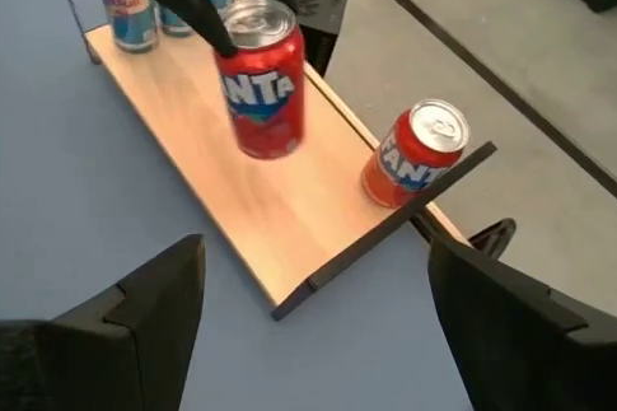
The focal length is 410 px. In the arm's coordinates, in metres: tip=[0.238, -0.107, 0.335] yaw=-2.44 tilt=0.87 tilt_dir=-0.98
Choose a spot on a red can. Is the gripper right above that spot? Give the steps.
Red can: at (262, 73)
Going straight down, the gripper lands at: (253, 369)
Offset right in the picture ≈ -0.011 m, ignoring height (the point only appears right of the landing spot because of the viewpoint)
Offset up in the picture ≈ 0.162 m
Picture right, in the arm's axes = (cos(yaw), sin(yaw)) = (cos(-2.44), sin(-2.44)) = (-0.764, -0.645)
Picture up, in the arm's axes = (-sin(yaw), cos(yaw)) = (0.645, -0.764)
Move = offset right × picture right + offset up × picture up = -0.011 × (-0.764, -0.645) + 0.162 × (0.645, -0.764) = (0.113, -0.117) m
New position = tip + move = (0.238, -0.107) + (0.113, -0.117) = (0.351, -0.224) m
Length of the move = √(0.113² + (-0.117)²) = 0.163 m
Lined up (within 0.02 m)? 0.163 ≥ 0.02, so no
